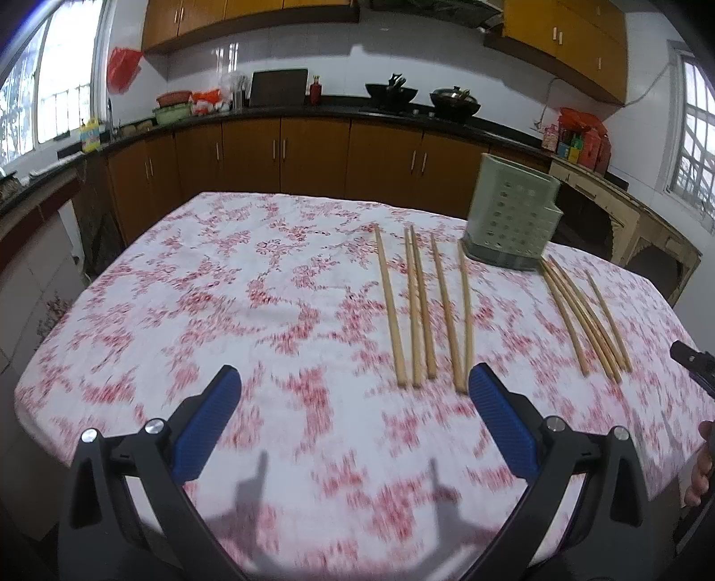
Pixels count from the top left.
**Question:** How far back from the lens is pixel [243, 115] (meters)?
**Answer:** About 1.217 m.

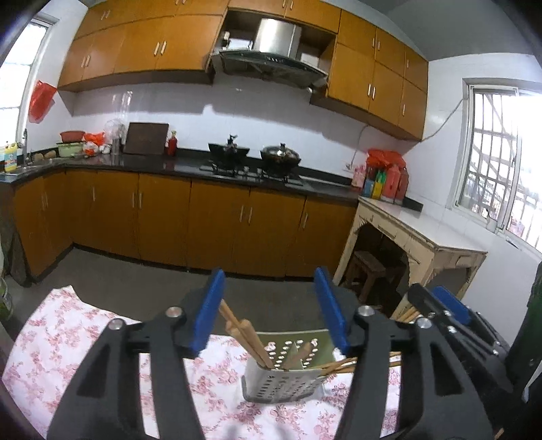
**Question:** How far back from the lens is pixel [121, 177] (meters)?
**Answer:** About 1.125 m.

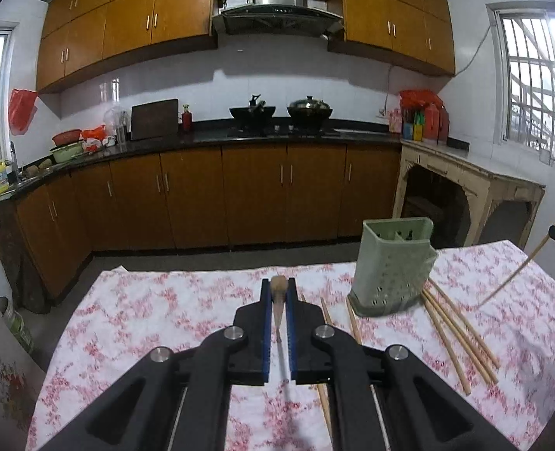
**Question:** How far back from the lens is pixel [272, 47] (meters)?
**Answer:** About 1.511 m.

